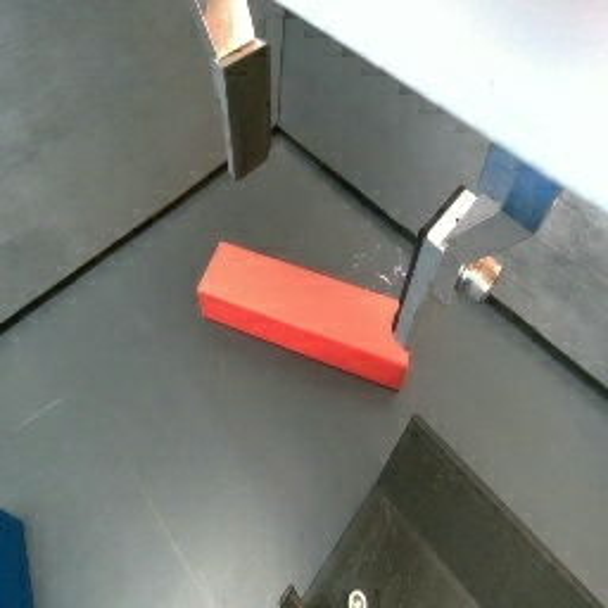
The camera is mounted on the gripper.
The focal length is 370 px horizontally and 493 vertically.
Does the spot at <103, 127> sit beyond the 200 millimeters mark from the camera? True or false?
True
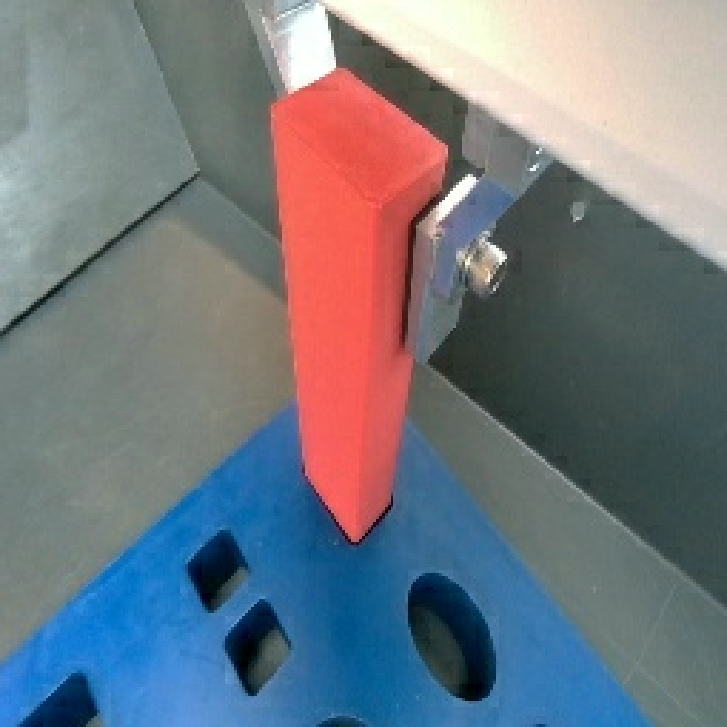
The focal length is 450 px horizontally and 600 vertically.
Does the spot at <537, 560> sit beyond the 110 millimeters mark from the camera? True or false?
True
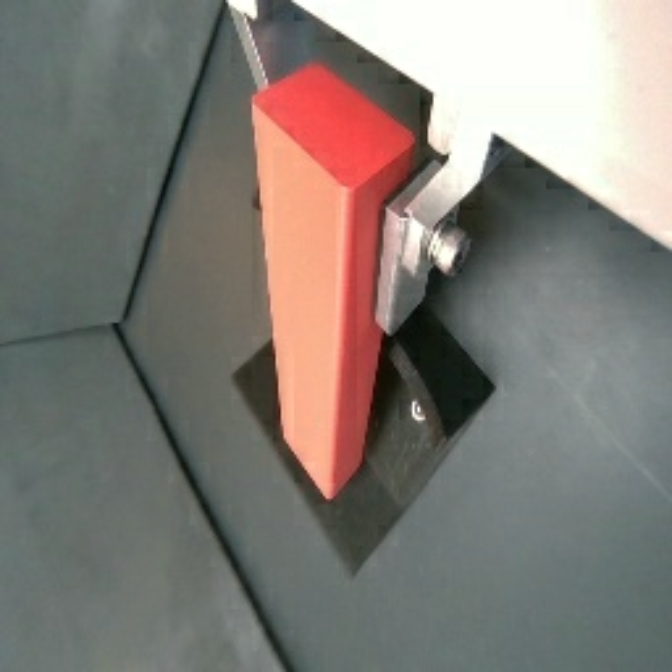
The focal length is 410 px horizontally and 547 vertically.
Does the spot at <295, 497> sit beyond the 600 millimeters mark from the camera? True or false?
False
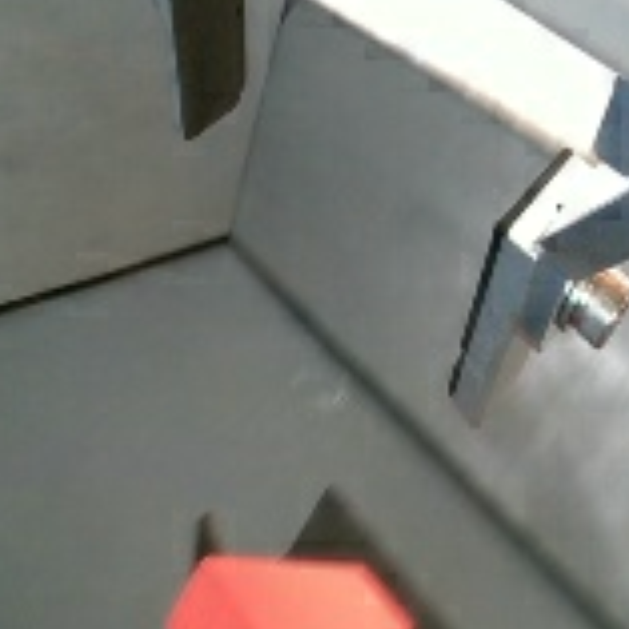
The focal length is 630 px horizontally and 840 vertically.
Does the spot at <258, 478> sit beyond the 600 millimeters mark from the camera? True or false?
False
